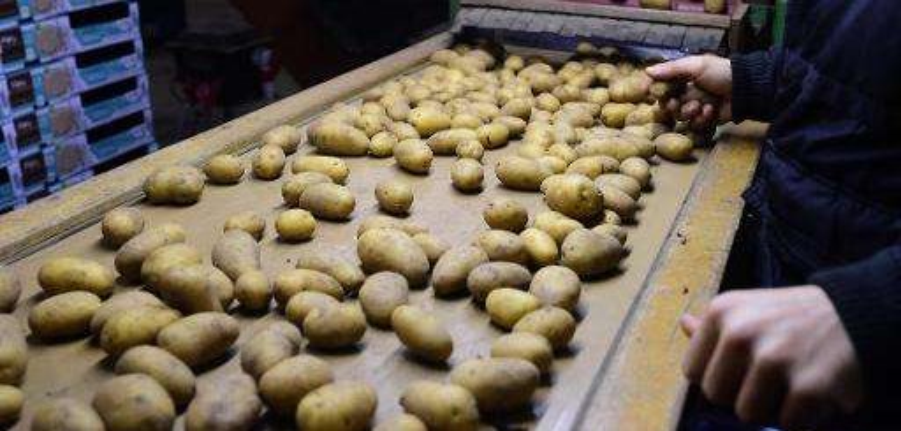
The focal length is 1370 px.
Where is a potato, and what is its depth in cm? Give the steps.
Position in the image: (498, 382)
Endpoints: (451, 377), (537, 386)
Apparent size = sqrt((537 - 451)^2 + (386 - 377)^2) = 86 px
Physical size: about 8.5 cm
Distance = focal length * physical size / apparent size = 1370 * 8.5 / 86 = 135.4 cm
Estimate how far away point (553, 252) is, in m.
1.583
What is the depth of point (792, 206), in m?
1.560
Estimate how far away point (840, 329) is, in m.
1.223
